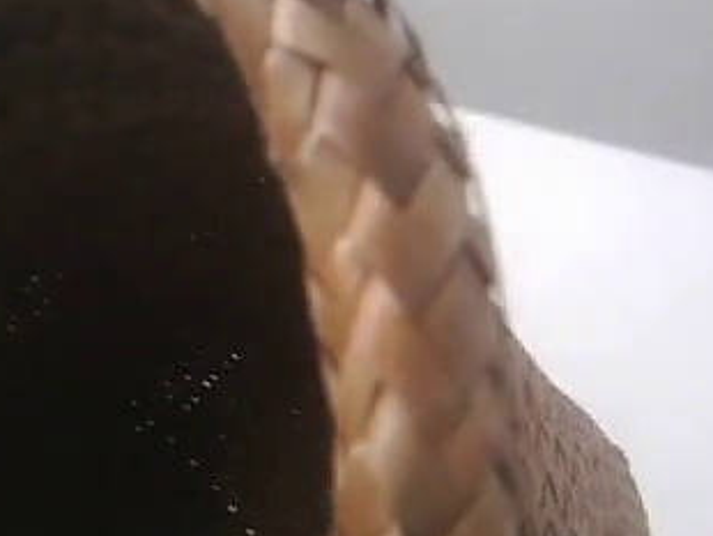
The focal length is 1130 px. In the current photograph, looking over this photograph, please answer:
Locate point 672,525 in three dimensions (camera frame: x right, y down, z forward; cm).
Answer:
(13.0, 10.6, 46.4)

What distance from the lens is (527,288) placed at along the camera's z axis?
1.925ft

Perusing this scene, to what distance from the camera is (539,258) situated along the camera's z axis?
0.60m

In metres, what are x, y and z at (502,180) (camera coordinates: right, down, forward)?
(0.085, -0.051, 0.665)

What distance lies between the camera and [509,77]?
4.322ft

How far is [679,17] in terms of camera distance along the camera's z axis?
3.836 ft

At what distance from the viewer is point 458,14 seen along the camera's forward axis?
1290 mm

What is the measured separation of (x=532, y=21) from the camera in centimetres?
125.5

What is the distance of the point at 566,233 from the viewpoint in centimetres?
61.9

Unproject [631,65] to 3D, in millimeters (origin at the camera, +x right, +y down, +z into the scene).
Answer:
(293, -215, 1235)

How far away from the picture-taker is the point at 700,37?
46.21 inches

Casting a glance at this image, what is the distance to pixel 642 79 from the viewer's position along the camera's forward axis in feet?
4.07
